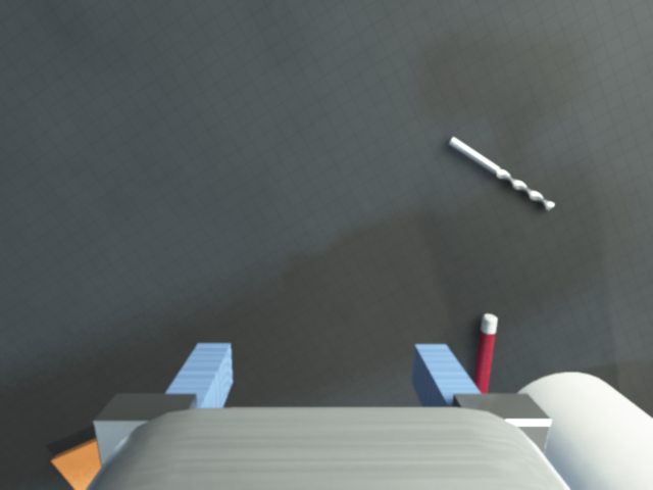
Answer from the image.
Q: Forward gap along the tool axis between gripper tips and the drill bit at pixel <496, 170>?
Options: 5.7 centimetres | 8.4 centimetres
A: 5.7 centimetres
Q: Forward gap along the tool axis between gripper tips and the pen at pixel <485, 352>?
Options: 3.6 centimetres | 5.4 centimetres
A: 5.4 centimetres
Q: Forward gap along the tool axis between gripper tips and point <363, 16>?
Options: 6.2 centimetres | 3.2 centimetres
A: 6.2 centimetres
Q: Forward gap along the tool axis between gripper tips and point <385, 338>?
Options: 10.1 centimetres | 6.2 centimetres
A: 6.2 centimetres
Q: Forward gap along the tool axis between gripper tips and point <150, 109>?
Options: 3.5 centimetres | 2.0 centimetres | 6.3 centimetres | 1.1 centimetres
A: 6.3 centimetres
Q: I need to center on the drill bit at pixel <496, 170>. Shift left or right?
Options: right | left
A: right
